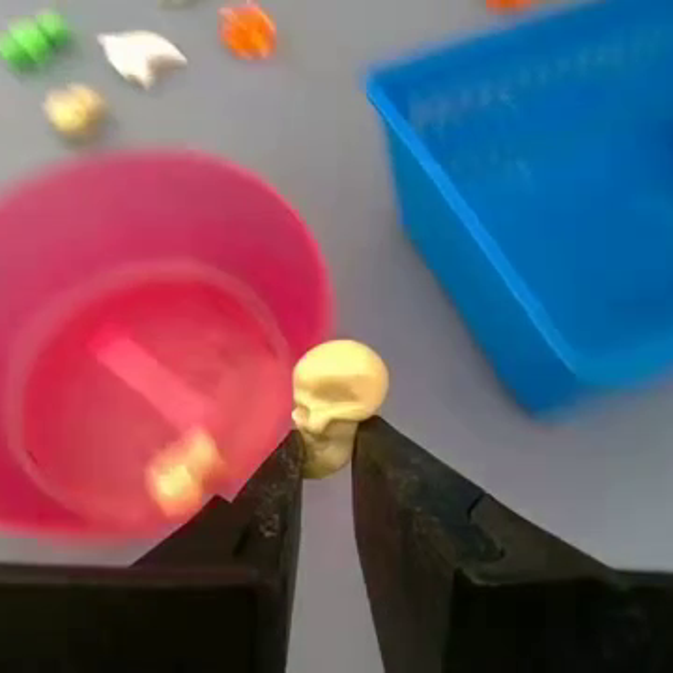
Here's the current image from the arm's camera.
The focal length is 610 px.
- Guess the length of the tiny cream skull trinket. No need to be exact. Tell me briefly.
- Roughly 21 mm at its longest.
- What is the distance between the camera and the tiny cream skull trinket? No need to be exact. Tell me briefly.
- Estimated at 101 mm.
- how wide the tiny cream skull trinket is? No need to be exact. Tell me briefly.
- Around 15 mm across.
